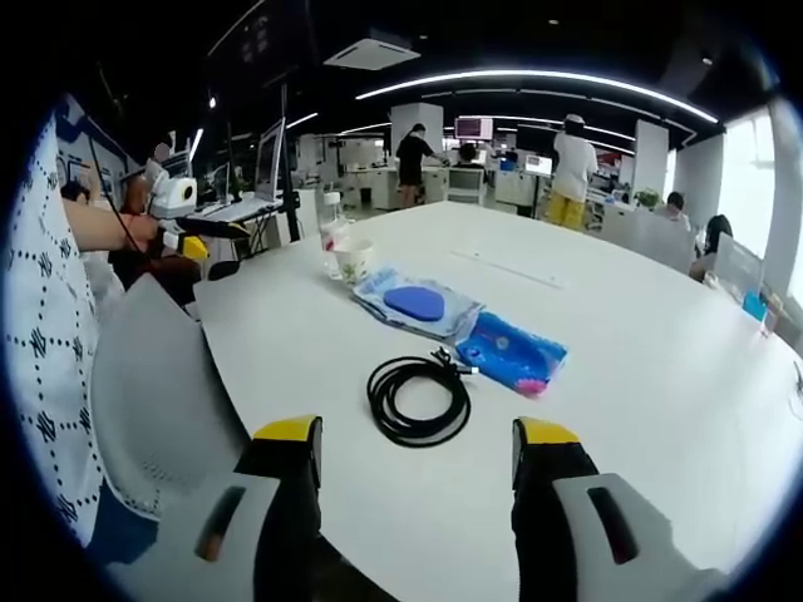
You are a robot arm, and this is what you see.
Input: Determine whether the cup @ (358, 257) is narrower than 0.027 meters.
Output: Nope.
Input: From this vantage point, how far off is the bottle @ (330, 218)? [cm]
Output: 47.1
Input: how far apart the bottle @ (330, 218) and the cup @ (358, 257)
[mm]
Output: 103
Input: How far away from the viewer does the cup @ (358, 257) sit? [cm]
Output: 45.7
